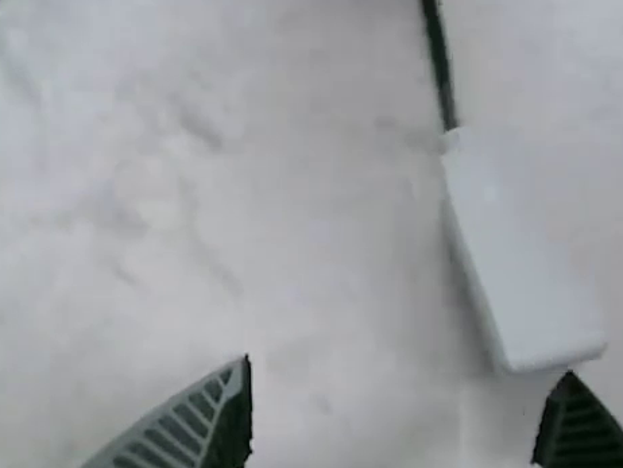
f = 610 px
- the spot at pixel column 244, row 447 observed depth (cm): 11.6
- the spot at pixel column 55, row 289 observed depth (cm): 17.9
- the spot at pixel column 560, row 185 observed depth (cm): 15.0
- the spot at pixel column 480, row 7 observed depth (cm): 15.7
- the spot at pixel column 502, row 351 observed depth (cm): 14.6
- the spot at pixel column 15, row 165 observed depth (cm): 18.4
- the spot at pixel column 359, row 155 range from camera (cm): 16.1
